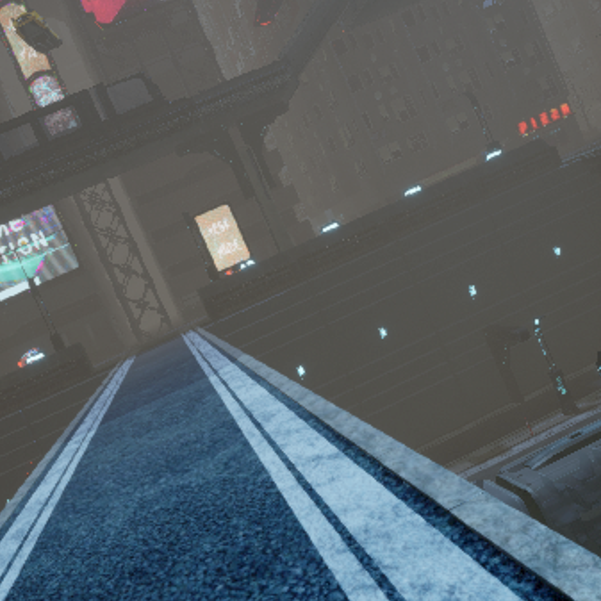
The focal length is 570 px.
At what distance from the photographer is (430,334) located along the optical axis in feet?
118

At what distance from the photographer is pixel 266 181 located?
37.3 m

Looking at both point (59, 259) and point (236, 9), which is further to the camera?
point (236, 9)

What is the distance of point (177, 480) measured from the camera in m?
6.51

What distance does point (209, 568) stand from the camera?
420 centimetres

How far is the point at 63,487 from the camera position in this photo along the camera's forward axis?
8290mm

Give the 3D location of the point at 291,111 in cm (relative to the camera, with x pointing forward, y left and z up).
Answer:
(5496, 124, 1793)

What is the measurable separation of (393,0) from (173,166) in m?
18.6

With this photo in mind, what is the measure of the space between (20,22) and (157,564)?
35.2 metres

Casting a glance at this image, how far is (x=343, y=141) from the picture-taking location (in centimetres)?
4949

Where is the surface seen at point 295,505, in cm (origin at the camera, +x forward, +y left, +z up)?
(471, 7, -169)

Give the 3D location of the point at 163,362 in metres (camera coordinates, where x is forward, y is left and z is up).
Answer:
(20.59, 5.18, -2.33)

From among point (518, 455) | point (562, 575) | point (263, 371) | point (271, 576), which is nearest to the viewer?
point (562, 575)

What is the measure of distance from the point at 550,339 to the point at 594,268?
5.28 meters

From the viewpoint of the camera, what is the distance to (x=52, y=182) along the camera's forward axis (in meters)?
31.5

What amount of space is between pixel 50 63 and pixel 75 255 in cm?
1463

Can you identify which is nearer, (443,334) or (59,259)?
(443,334)

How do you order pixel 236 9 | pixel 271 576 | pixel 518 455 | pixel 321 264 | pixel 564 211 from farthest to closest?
1. pixel 236 9
2. pixel 564 211
3. pixel 321 264
4. pixel 518 455
5. pixel 271 576

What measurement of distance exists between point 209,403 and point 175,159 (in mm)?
36016

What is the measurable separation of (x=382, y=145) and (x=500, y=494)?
3262 cm

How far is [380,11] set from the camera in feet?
131

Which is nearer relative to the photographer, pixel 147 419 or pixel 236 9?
pixel 147 419

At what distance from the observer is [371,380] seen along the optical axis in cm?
3504
